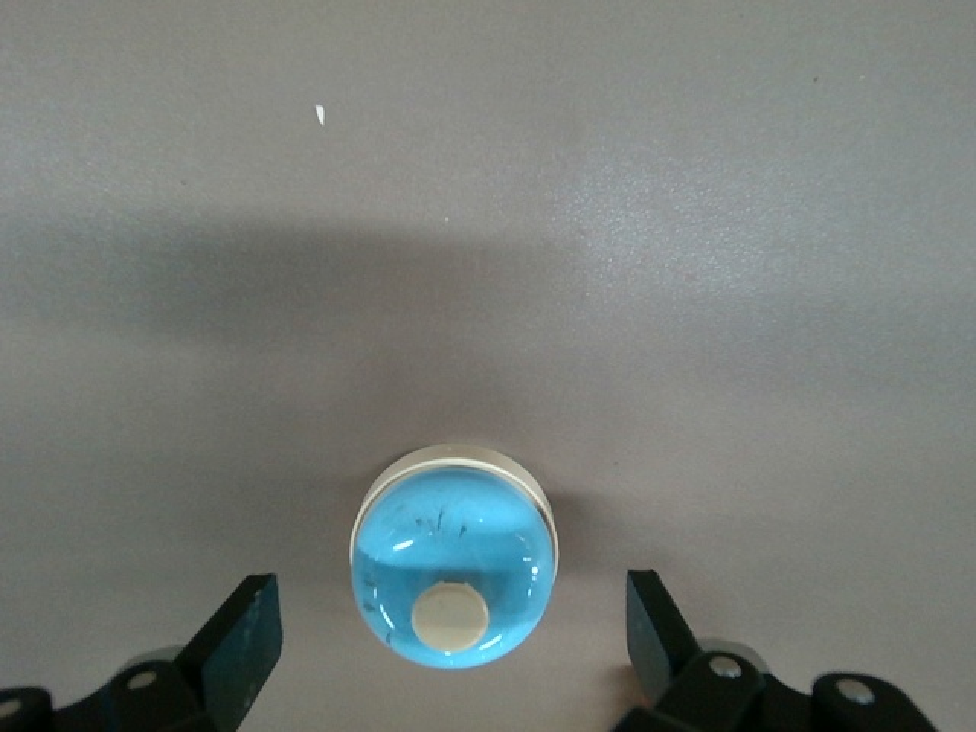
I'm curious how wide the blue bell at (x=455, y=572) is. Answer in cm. 6
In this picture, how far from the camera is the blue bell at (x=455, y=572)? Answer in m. 0.15
